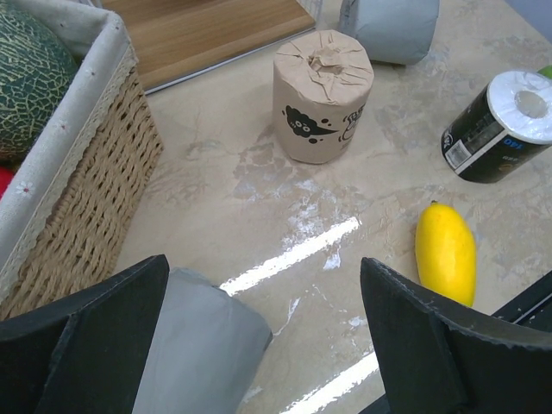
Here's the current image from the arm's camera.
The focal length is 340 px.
(1) In a horizontally flipped print of this photo, which half, right or left, should you tell a friend to check for the yellow mango?
Solution: Left.
(2) Someone behind the camera is looking at the yellow mango. Which way should they turn their head to see the tan printed roll near (323,69), right or left?
Solution: Left.
(3) Dragging a cursor across the photo from the left edge to the right edge, which would it pass first, the green fruit near (39,68) or the tan printed roll near (323,69)?
Solution: The green fruit.
(4) If both were the same real size, which would look bigger in the photo: the yellow mango or the green fruit near (39,68)?
Solution: The green fruit.
(5) If this photo were flipped top-to-bottom, would the green fruit near (39,68) appear to the right or left of the grey paper towel roll near (393,29)?
Solution: Left.
(6) If a ripple spread out evenly in all directions from the camera, which object would it pass second, the green fruit near (39,68) or the yellow mango?
Solution: The yellow mango.
